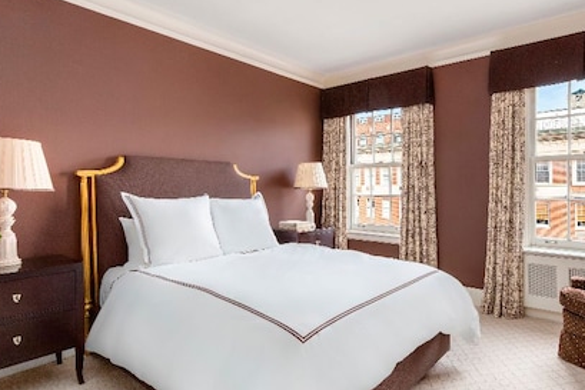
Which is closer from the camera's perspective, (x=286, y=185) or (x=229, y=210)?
(x=229, y=210)

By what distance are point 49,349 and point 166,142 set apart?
1.90m

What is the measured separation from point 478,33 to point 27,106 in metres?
3.93

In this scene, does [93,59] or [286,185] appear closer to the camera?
[93,59]

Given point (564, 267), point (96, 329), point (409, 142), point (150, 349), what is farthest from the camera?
point (409, 142)

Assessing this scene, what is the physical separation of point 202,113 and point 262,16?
1.13 m

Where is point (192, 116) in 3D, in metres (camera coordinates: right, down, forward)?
(-0.96, -0.78, 3.92)

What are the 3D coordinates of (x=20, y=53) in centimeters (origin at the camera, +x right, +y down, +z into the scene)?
(-188, -100, 296)

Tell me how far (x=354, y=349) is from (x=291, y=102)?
372 centimetres

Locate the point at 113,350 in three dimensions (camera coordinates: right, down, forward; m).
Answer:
(-1.06, 0.95, 2.48)

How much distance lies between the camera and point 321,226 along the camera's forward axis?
522cm

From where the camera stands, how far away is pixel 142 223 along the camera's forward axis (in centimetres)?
301

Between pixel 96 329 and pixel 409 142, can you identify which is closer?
pixel 96 329

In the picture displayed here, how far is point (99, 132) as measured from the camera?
11.0 ft

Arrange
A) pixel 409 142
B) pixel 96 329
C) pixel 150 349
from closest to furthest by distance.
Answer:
1. pixel 150 349
2. pixel 96 329
3. pixel 409 142

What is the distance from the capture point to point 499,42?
11.8 ft

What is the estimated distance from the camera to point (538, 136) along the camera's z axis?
139 inches

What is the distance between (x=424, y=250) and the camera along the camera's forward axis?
4.23 meters

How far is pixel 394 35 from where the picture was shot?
3749 mm

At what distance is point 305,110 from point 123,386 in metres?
3.64

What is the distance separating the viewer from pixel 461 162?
399 centimetres

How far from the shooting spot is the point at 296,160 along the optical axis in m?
4.97

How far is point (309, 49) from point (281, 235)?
82.8 inches
